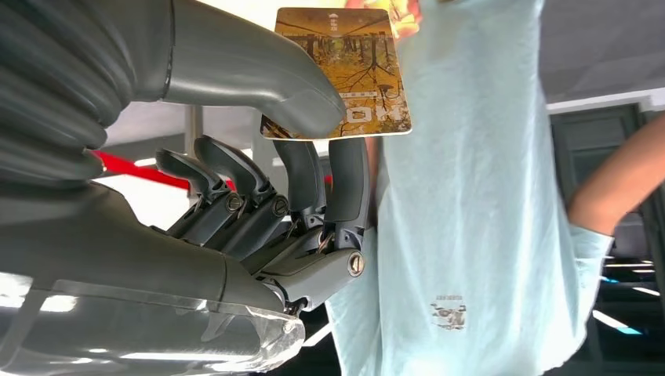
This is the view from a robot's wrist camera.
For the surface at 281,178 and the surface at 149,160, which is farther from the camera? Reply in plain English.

My answer is the surface at 149,160.

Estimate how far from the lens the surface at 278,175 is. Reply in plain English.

1106 mm, roughly.

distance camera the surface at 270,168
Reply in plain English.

I'd say 1120 mm.

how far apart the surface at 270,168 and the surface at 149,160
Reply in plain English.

It's about 2426 mm.

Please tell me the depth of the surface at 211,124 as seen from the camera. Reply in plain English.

2916 mm from the camera.

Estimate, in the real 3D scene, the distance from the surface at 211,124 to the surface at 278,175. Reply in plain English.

Roughly 2078 mm.

